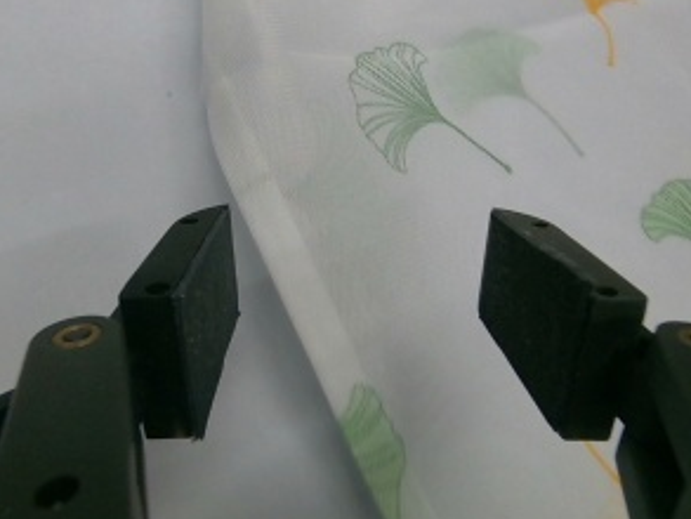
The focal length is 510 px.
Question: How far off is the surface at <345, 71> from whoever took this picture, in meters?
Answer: ~0.161 m

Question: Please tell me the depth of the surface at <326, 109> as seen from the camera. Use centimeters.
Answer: ~15.5 cm

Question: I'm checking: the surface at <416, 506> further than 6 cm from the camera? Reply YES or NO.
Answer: YES

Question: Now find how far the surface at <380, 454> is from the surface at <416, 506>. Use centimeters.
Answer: ~1.5 cm

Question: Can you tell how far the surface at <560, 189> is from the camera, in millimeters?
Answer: ~169 mm

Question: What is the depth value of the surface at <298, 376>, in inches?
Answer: ~4.9 in

